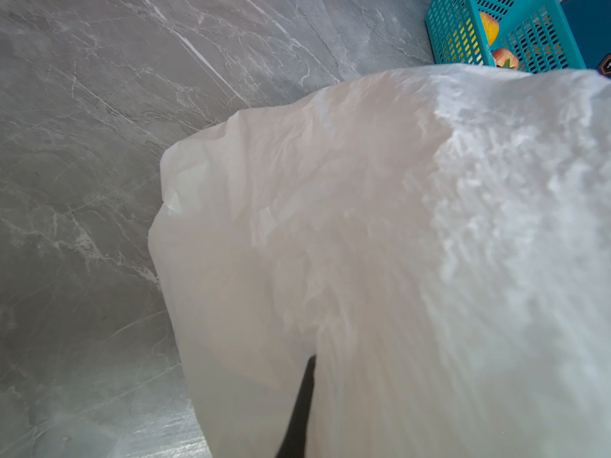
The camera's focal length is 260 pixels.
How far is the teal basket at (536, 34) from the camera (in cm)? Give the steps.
Physical span ≈ 26.1 cm
Opposite edges: (429, 36), (573, 36)
Span in pixels = 573 - 429 = 144 px
Depth = focal length · physical span / span in pixels = 260 · 26.1 / 144 = 47.1 cm
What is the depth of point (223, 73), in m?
0.324
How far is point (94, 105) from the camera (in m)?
0.263
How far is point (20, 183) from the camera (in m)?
0.226
